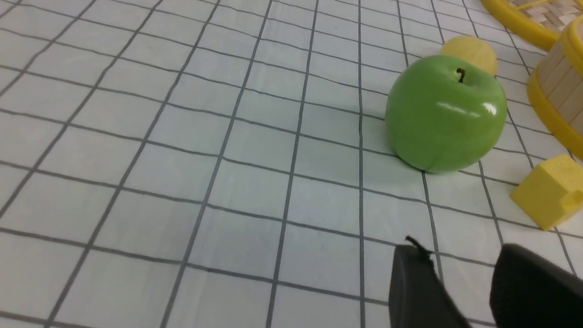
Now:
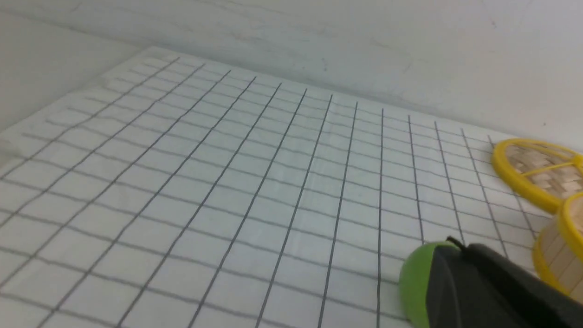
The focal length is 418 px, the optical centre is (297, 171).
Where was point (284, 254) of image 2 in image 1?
[247, 88]
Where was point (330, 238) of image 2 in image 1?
[301, 72]
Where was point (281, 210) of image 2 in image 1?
[240, 41]
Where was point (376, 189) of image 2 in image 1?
[354, 21]
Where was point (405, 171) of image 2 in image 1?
[387, 4]
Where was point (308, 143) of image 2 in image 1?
out of view
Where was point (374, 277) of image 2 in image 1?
[355, 112]
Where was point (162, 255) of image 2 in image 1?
[87, 88]
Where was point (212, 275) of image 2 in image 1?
[156, 110]
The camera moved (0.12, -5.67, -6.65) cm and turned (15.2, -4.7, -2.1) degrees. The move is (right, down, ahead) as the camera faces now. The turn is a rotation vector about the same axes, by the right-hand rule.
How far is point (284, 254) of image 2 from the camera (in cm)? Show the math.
Same point in image 1: (247, 88)
Lens distortion: small
Corrected for the turn = (247, 88) rotated by (-15.2, 4.7, 2.1) degrees = (283, 199)
Shift in y = 199 - 254 = -55 px
Pixels from centre = 199 - 171 = 28 px
Depth = (focal length * move down - pixels from centre * move ahead) / shift = (418 * (-5.67) - 28 * (-6.65)) / (-55) = (-2370.06 - (-186.2)) / (-55) = -2183.86 / (-55) = 39.7 cm
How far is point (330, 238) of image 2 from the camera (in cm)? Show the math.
Same point in image 1: (301, 72)
Lens distortion: small
Corrected for the turn = (301, 72) rotated by (-15.2, 4.7, 2.1) degrees = (337, 185)
Shift in y = 185 - 238 = -53 px
Pixels from centre = 185 - 171 = 14 px
Depth = (focal length * move down - pixels from centre * move ahead) / shift = (418 * (-5.67) - 14 * (-6.65)) / (-53) = (-2370.06 - (-93.1)) / (-53) = -2276.96 / (-53) = 43.0 cm
